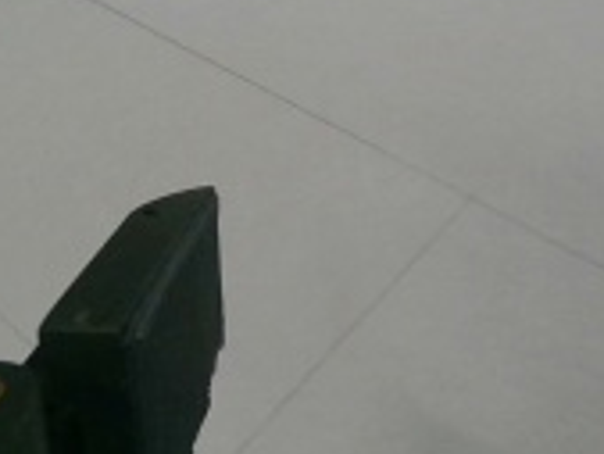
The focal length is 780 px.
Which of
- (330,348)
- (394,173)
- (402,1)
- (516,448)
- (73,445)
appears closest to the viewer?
(73,445)

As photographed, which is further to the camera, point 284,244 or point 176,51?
point 176,51

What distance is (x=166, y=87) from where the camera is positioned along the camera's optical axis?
23.4 centimetres

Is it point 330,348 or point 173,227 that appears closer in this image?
point 173,227

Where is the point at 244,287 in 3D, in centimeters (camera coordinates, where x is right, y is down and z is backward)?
(-1.3, 1.4, -18.4)

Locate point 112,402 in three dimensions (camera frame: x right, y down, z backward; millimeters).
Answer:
(-17, 16, -71)

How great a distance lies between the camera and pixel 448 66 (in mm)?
217

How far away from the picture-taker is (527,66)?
21.1 cm

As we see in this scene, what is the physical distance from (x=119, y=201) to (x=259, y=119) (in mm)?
44

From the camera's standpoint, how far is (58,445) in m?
0.072

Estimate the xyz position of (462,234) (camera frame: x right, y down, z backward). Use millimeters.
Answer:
(38, 2, -181)

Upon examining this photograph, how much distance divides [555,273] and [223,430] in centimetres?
8.0

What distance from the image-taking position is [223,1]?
0.837ft

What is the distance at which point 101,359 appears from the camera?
0.070 meters

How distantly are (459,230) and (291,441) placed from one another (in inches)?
2.45

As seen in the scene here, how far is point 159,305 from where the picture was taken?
3.01 inches

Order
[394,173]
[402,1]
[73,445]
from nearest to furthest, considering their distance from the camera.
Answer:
[73,445] < [394,173] < [402,1]

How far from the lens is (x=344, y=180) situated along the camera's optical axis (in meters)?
0.199

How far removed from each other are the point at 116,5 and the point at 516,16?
13.2cm

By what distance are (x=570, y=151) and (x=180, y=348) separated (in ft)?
0.447

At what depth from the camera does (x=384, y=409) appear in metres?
0.159

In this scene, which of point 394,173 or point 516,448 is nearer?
point 516,448

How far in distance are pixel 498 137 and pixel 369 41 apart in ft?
0.180
